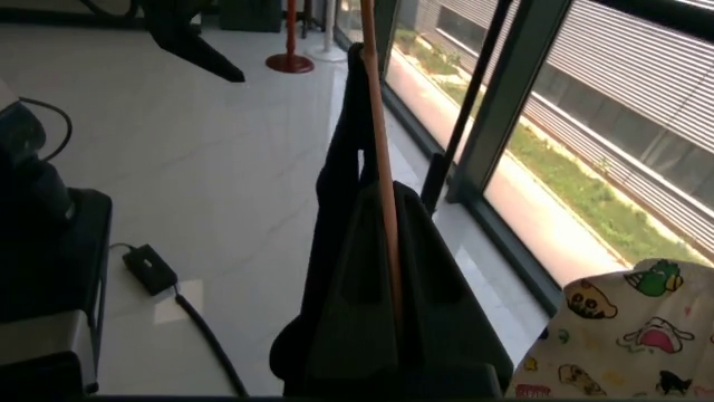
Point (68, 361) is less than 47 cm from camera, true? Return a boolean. True
